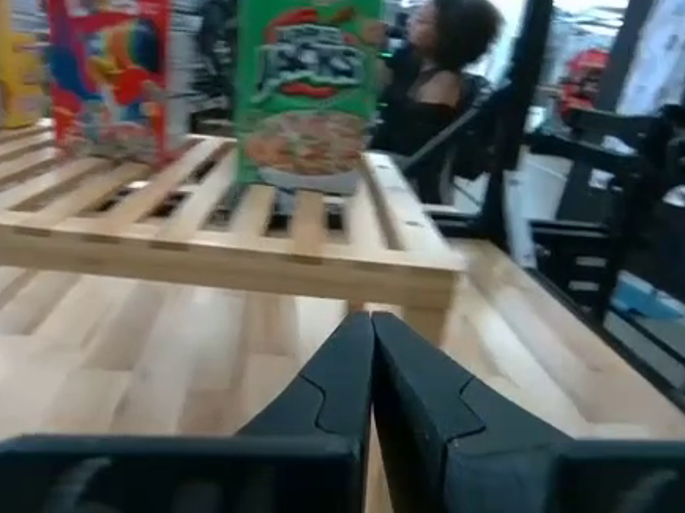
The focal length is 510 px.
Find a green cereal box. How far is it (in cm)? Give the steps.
Pixel: (313, 27)
Endpoints: (238, 68), (375, 80)
Span in the image = √((375 - 238)² + (80 - 68)²) = 138 px
Actual span ≈ 7.3 cm
Depth = focal length · actual span / span in the image = 510 · 7.3 / 138 = 27.0 cm
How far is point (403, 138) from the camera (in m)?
2.077
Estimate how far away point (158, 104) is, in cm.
30.4
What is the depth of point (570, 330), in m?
0.548
